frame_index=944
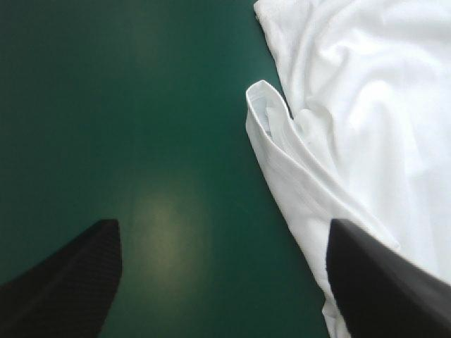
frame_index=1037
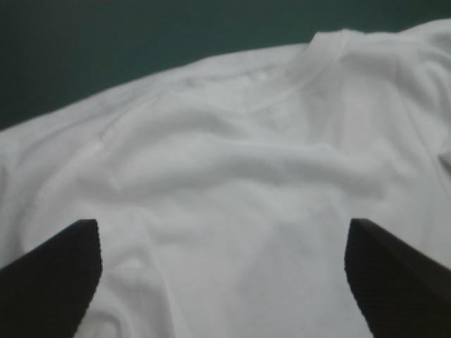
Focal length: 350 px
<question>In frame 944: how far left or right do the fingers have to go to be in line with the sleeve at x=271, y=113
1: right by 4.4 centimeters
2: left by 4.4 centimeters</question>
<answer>1</answer>
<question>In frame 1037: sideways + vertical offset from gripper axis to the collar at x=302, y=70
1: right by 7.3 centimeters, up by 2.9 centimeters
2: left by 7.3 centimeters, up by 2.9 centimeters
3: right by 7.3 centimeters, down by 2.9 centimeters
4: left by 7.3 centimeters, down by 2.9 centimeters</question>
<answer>1</answer>
